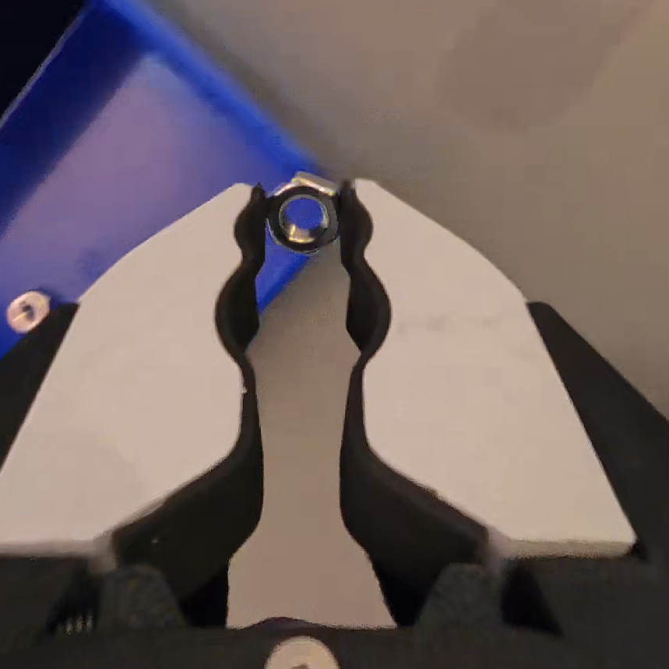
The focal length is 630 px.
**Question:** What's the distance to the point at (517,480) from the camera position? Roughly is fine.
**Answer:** 7 centimetres.

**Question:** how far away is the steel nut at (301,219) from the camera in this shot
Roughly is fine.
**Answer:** 14 centimetres.

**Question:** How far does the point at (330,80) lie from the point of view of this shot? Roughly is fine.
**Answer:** 25 centimetres.

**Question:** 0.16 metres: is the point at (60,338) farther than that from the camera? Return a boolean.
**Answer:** False

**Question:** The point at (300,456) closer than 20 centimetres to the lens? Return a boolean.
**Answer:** False

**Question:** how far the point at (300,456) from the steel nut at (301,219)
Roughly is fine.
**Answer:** 17 centimetres.

